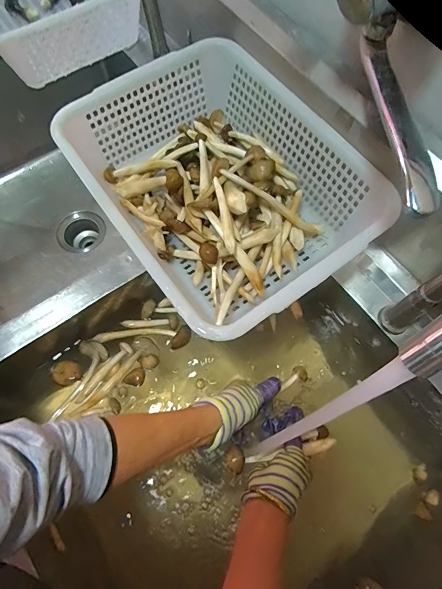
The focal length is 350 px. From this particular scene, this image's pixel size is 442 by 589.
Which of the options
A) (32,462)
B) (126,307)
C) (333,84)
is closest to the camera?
(32,462)

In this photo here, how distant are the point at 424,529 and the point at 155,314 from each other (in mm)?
475

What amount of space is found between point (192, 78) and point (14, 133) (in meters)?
0.513

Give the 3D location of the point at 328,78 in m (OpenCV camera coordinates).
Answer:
(0.133, -0.268, 0.438)

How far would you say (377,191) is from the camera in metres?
0.432

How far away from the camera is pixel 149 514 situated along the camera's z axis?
1.506 feet

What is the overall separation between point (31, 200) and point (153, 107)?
514 mm

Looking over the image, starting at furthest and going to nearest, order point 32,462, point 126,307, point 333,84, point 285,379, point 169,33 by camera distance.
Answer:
point 169,33, point 126,307, point 285,379, point 333,84, point 32,462

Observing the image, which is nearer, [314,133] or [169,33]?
[314,133]

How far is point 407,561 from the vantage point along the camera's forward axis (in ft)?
1.454

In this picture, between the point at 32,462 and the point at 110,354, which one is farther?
the point at 110,354

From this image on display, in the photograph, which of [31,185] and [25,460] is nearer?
[25,460]

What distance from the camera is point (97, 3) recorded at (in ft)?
1.831

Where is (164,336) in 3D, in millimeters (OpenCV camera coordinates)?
(-87, 65, 548)

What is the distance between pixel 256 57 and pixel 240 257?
0.282m

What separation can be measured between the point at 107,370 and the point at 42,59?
20.99 inches

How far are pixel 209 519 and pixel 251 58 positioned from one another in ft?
2.047

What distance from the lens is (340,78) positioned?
433 mm

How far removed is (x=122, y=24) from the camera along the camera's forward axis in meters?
0.622

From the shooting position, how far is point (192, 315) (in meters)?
0.381

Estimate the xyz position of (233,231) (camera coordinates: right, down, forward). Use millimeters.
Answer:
(17, -83, 469)

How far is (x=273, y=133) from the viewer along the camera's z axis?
1.742 ft

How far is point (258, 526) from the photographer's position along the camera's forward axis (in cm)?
38.1
